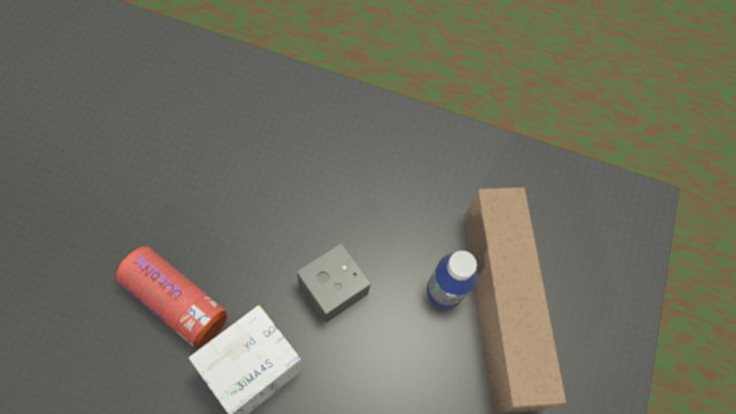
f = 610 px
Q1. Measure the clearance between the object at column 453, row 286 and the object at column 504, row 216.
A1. ~1.3 centimeters.

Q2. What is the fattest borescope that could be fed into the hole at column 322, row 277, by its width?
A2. ~1.5 centimeters.

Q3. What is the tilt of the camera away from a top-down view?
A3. ~24°.

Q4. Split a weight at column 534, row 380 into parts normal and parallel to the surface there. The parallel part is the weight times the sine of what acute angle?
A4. ~0°.

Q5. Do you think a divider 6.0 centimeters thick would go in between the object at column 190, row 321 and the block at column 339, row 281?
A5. Yes.

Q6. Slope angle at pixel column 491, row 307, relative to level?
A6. ~89°.

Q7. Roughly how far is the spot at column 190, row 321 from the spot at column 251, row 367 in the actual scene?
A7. ~9.5 centimeters.

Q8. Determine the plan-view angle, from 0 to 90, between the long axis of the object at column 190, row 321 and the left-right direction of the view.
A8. ~38°.

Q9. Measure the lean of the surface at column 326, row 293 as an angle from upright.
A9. ~90°.

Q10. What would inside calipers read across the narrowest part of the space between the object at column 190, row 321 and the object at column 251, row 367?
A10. ~1.6 centimeters.

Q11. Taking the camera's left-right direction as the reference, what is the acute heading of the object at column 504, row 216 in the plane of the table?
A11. ~86°.

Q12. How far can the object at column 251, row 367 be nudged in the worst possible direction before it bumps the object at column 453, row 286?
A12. ~17.9 centimeters.

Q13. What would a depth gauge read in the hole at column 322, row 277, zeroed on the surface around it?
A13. ~0.6 centimeters.

